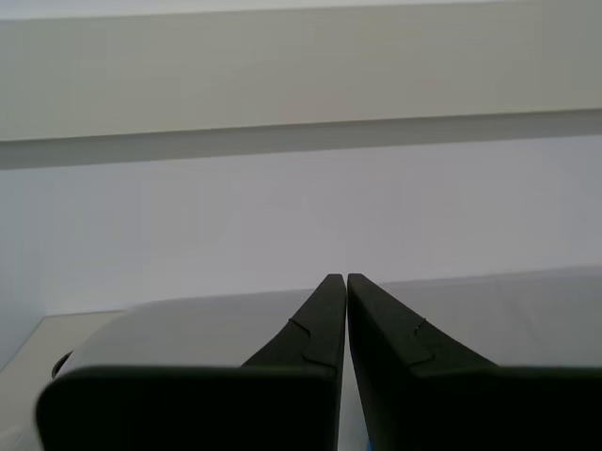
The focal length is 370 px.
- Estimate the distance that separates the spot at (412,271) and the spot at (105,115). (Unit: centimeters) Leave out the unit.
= 47.7
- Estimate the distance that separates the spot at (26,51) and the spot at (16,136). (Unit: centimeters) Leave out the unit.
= 9.6
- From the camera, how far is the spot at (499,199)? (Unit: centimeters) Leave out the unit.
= 54.6
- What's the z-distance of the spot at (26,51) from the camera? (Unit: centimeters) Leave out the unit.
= 36.5
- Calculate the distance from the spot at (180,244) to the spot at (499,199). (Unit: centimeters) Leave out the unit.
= 47.4
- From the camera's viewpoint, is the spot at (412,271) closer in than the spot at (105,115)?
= no
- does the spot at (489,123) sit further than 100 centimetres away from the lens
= no
